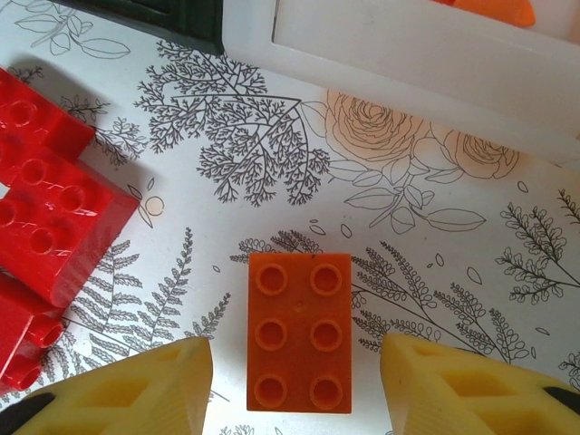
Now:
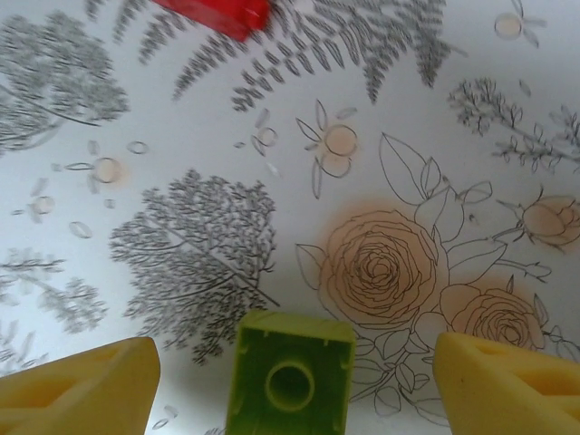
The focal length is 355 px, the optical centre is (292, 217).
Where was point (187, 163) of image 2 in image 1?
out of view
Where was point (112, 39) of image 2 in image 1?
out of view
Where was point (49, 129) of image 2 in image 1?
out of view
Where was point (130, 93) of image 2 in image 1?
out of view
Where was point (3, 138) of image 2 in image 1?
out of view
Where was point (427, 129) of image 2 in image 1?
out of view
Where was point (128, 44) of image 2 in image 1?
out of view
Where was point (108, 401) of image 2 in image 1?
on the gripper
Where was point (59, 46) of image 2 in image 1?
out of view
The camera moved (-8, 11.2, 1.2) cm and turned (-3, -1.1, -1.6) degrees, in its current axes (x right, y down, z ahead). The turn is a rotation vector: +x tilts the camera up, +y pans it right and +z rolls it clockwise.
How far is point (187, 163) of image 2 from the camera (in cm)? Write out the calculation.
In image 1: out of view, so can't triangulate
Depth ≈ 12.1 cm
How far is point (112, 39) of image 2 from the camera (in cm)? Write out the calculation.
In image 1: out of view, so can't triangulate
Depth ≈ 12.5 cm
